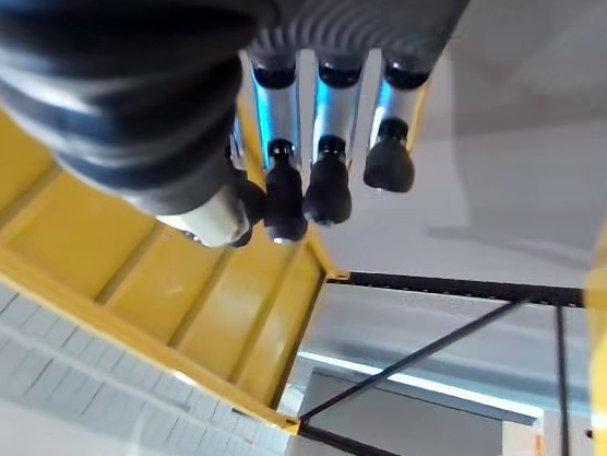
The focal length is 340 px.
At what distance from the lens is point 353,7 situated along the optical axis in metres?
0.075

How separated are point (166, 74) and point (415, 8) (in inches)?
2.37

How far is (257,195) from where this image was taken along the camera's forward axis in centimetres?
13.6

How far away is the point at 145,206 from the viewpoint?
0.068m

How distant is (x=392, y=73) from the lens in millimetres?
116

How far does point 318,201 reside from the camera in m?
0.128

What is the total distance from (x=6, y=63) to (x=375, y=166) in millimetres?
104

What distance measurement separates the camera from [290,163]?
14.4 centimetres

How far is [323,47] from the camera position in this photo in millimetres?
83

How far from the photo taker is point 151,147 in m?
0.056

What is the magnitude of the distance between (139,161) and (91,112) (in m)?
0.010

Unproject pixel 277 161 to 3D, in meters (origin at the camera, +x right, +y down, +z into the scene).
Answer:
(-0.011, -0.028, 0.143)

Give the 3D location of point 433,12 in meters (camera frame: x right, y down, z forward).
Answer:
(0.030, -0.050, 0.081)

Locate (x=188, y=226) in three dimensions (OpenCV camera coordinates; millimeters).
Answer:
(-28, 0, 82)

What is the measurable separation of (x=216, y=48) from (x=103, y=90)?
0.058 feet

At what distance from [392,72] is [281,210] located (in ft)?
0.202

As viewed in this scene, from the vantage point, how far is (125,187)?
0.061m
